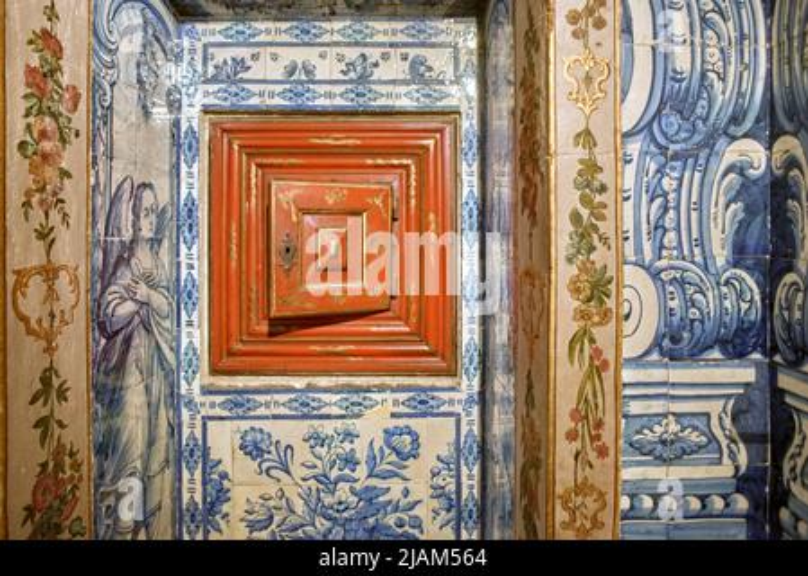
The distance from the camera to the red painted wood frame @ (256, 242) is 1.90 meters.
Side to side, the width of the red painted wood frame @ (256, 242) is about 0.62 meters.
